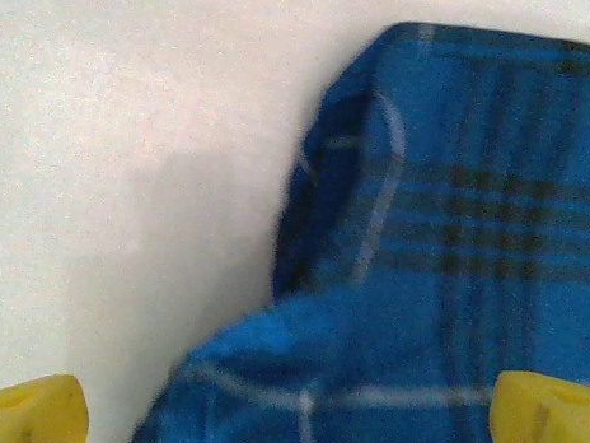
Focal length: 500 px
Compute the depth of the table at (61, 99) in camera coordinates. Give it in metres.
~0.136 m.

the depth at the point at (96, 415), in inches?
~5.6 in.

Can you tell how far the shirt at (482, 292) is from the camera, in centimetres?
~15.5 cm.

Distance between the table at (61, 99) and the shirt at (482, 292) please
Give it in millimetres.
~136 mm.

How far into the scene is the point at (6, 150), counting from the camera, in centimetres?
~13.3 cm.

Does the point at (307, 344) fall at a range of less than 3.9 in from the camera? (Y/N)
N.

